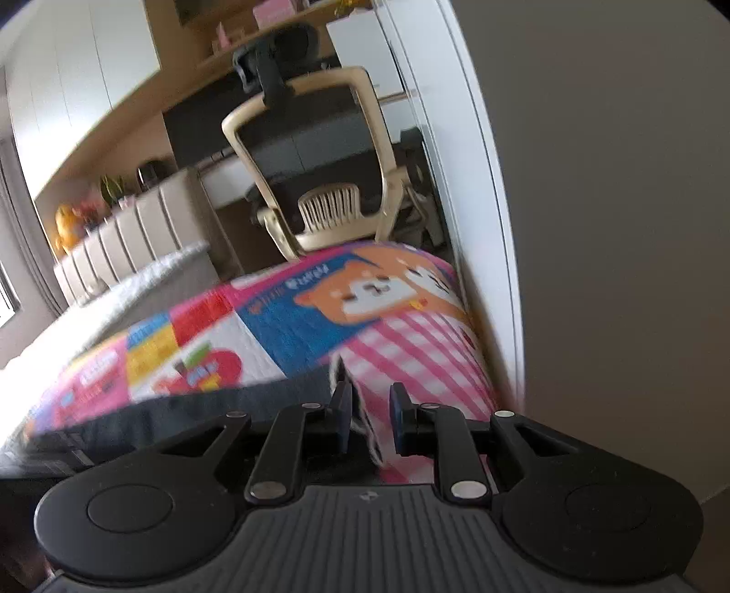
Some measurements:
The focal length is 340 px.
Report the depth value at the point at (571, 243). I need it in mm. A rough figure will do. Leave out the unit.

143

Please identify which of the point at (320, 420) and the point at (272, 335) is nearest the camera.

point at (320, 420)

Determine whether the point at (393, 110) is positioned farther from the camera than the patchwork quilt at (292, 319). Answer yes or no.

Yes.

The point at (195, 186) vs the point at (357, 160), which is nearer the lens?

point at (357, 160)

